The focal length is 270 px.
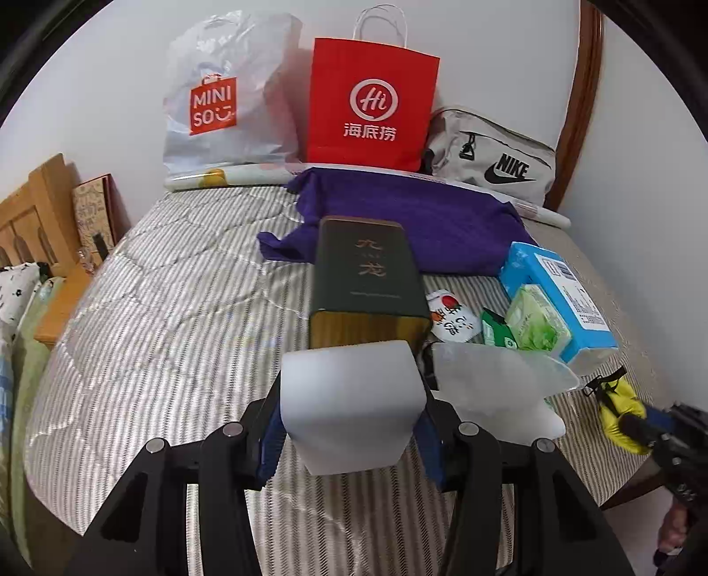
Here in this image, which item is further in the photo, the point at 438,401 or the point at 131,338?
the point at 131,338

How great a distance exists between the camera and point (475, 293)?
287 mm

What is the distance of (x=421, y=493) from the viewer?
0.472 feet

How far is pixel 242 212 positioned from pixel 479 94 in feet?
2.00

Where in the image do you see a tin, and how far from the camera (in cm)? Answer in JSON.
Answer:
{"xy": [367, 274], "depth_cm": 18.4}

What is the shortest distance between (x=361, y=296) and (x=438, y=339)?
0.335 ft

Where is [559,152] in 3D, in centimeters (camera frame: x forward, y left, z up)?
(53.1, -62.8, 46.4)

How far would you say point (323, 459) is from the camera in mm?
108

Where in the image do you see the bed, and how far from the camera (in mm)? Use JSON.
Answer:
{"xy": [168, 309], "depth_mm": 220}

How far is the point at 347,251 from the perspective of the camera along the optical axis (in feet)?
0.66

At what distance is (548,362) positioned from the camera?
0.16m

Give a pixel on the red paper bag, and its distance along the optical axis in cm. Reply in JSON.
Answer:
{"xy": [372, 101], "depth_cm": 38.1}

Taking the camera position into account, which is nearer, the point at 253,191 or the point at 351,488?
the point at 351,488

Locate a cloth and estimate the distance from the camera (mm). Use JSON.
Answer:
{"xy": [421, 221], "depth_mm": 370}

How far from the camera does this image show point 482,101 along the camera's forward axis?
462 mm

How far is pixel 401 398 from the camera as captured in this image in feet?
0.28

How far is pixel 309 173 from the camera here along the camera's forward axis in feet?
1.23

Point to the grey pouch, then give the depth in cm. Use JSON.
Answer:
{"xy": [496, 159], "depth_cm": 43.9}

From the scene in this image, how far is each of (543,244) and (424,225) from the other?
0.927ft

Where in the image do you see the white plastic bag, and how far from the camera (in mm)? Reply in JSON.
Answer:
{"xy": [230, 101], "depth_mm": 305}

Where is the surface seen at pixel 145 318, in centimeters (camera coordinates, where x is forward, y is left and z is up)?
(20.9, 19.7, -1.0)

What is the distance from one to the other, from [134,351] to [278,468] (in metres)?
0.16

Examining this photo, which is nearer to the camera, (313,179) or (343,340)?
(343,340)
